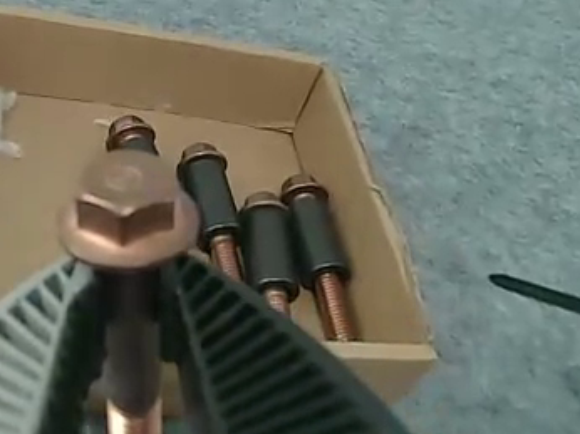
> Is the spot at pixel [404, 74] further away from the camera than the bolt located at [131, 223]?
yes
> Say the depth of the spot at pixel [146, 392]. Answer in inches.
5.3 in
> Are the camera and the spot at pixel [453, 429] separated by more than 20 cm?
yes
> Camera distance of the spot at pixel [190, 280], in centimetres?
11.3 cm
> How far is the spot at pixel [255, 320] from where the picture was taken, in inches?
4.1 in
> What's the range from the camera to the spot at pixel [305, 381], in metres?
0.095 m
